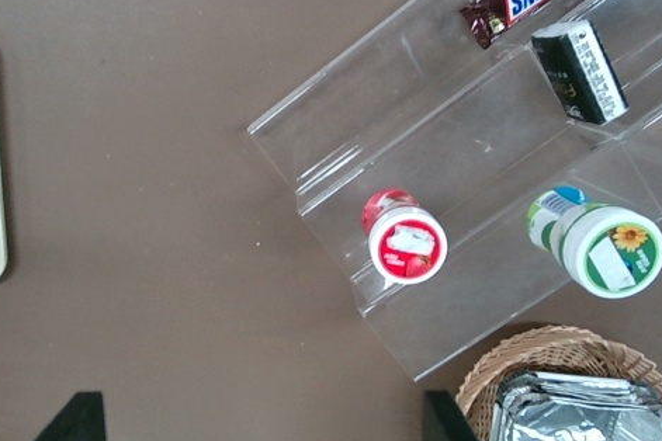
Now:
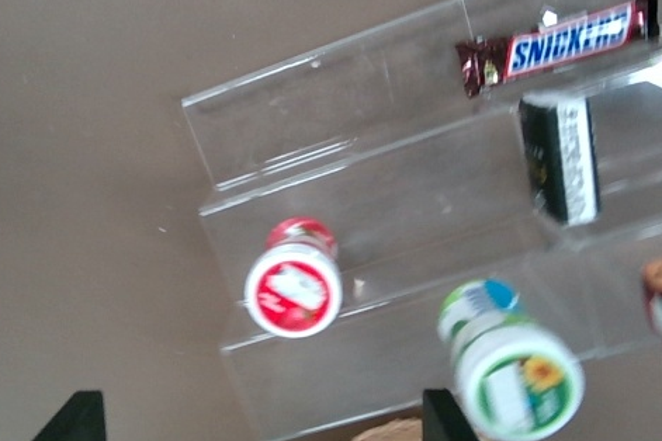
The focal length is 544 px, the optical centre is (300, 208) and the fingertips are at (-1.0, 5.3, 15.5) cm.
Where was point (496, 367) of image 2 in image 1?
[594, 243]
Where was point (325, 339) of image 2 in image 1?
[443, 275]
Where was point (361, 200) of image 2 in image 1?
[427, 160]
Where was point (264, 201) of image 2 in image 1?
[350, 187]
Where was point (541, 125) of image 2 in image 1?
[559, 51]
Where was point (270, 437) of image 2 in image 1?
[420, 371]
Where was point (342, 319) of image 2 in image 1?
[451, 256]
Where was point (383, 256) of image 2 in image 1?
[456, 201]
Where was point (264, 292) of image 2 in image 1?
[387, 253]
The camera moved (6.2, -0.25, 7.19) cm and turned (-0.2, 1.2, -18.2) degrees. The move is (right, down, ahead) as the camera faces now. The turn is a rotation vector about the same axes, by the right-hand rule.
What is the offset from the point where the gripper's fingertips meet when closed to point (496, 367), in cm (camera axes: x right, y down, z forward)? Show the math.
In image 1: (594, 243)
Lens distortion: small
Corrected for the turn = (594, 243) rotated by (0.2, -1.2, 18.2) degrees = (555, 328)
Parallax in x = 555 − 496 = 59 px
Pixels from centre = 555 − 300 = 255 px
Depth = (focal length × move right − pixels from centre × move ahead) ÷ parallax = (544 × 6.2 − 255 × 7.19) ÷ 59 = (3372.8 − 1833.45) ÷ 59 = 1539.35 ÷ 59 = 26.1 cm
Right of the camera = (x − centre x) × depth ÷ focal length = (496 − 300) × 26.1 ÷ 544 = 9.4 cm
Down from the camera = (y − centre y) × depth ÷ focal length = (367 − 208) × 26.1 ÷ 544 = 7.6 cm
Offset = (right, down, depth) − fingertips = (9.4, 7.6, 26.1) − (-1.0, 5.3, 15.5) = (10.4, 2.3, 10.6) cm
If I closed now, would that point be between the fingertips? no
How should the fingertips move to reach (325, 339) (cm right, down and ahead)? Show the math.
In image 1: (443, 275)
Lens distortion: small
Corrected for the turn = (443, 275) rotated by (0.2, -1.2, 18.2) degrees = (403, 312)
Parallax in x = 403 − 325 = 78 px
Pixels from centre = 403 − 300 = 103 px
Depth = (focal length × move right − pixels from centre × move ahead) ÷ parallax = (544 × 6.2 − 103 × 7.19) ÷ 78 = (3372.8 − 740.57) ÷ 78 = 2632.23 ÷ 78 = 33.7 cm
Right of the camera = (x − centre x) × depth ÷ focal length = (325 − 300) × 33.7 ÷ 544 = 1.5 cm
Down from the camera = (y − centre y) × depth ÷ focal length = (339 − 208) × 33.7 ÷ 544 = 8.1 cm
Offset = (right, down, depth) − fingertips = (1.5, 8.1, 33.7) − (-1.0, 5.3, 15.5) = (2.5, 2.8, 18.2) cm
If I closed now, would that point be between the fingertips? no
